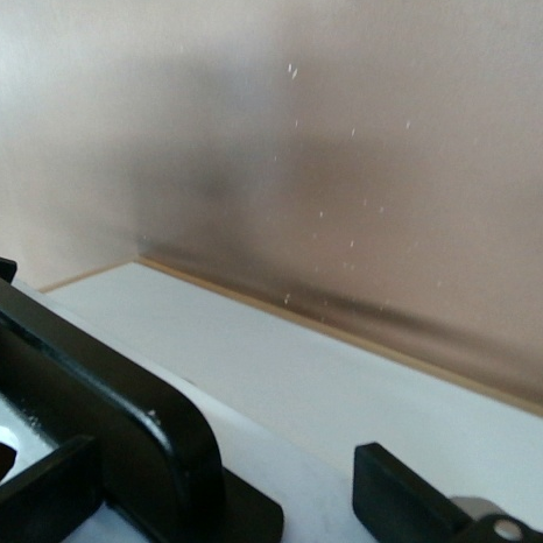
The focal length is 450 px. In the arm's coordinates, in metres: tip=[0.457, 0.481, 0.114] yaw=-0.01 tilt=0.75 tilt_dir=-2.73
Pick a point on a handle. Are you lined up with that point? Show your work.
Handle: at (89, 367)
Where the gripper would land, going straight down: (383, 308)
Gap right in the image ≈ 0.005 m (as if seen from straight overhead; perspective puts the point's pixel left of the landing spot)
Gap up in the image ≈ 0.058 m (as if seen from straight overhead; perspective puts the point's pixel below the landing spot)
Image right, in the arm's axes = (cos(yaw), sin(yaw)) = (cos(-0.01), sin(-0.01)) = (1.000, -0.010)
Image up, in the arm's axes = (-sin(yaw), cos(yaw)) = (0.010, 1.000)
Move = gap right × image right + gap up × image up = 0.005 × (1.000, -0.010) + 0.058 × (0.010, 1.000) = (0.006, 0.058) m
Target = tip + move = (0.457, 0.481) + (0.006, 0.058) = (0.463, 0.539) m
Distance to move = √(0.006² + 0.058²) = 0.058 m
Lined up (within 0.02 m)? 0.058 ≥ 0.02, so no
